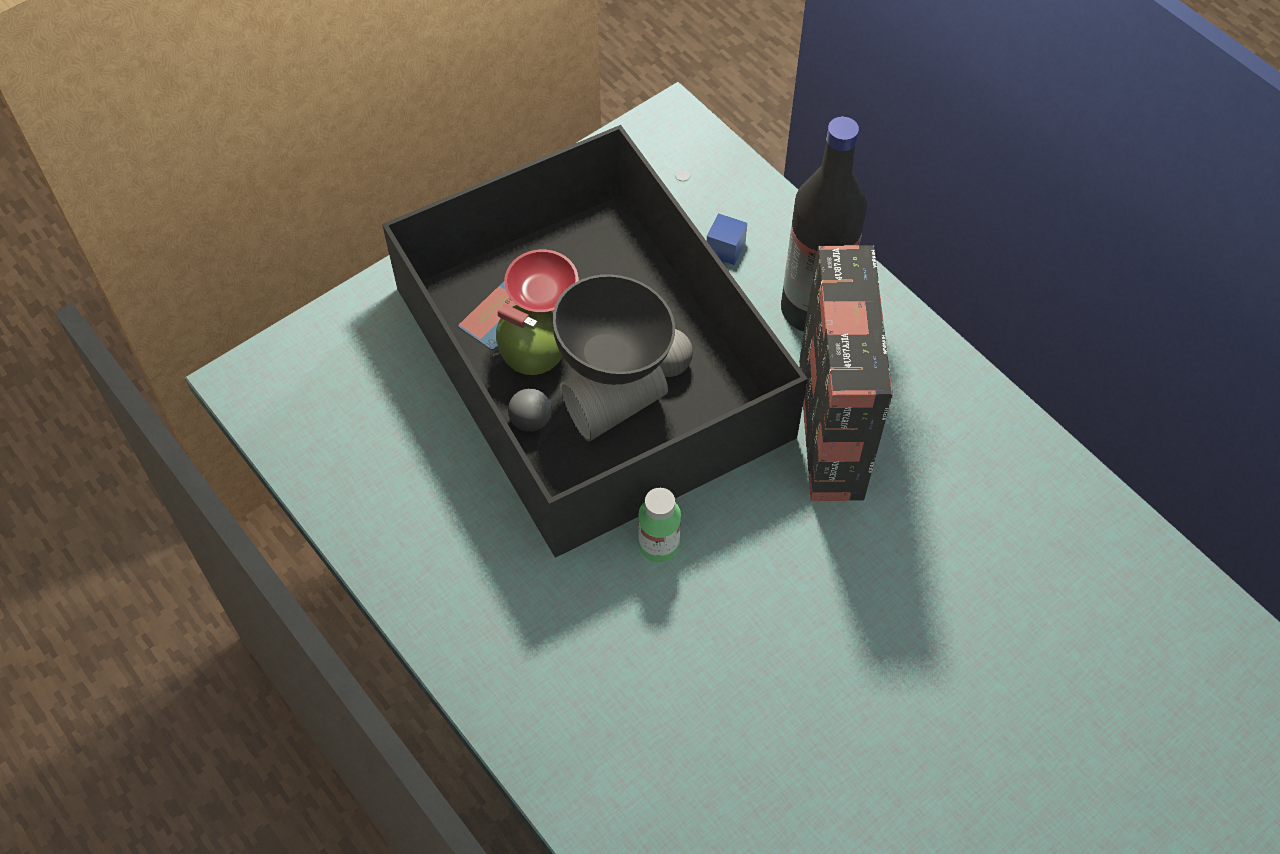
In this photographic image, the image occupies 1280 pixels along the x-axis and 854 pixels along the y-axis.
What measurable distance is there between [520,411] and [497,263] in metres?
0.238

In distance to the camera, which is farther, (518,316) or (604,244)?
(604,244)

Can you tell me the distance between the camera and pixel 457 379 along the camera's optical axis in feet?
5.400

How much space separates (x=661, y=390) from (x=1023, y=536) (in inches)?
16.33

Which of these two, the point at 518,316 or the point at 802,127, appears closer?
the point at 518,316

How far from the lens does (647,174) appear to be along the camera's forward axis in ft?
5.594

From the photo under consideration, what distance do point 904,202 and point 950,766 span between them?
0.903 m

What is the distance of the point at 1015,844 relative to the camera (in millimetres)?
1419

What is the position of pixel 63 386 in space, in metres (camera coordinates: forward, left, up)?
(2.437, 0.936, 0.066)

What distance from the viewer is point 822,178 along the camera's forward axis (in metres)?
1.538

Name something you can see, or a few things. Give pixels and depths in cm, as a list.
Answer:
- cup (609, 401): 160.1 cm
- block (727, 238): 174.8 cm

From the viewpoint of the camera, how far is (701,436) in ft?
5.012

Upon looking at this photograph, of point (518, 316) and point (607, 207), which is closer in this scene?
point (518, 316)

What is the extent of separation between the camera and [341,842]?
205.3cm

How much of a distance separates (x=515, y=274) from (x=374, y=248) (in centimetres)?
47.8

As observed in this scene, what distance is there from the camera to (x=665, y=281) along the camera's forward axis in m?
1.758

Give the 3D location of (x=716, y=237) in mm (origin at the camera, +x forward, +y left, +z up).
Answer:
(1749, -89, 221)

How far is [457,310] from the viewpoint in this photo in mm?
1737
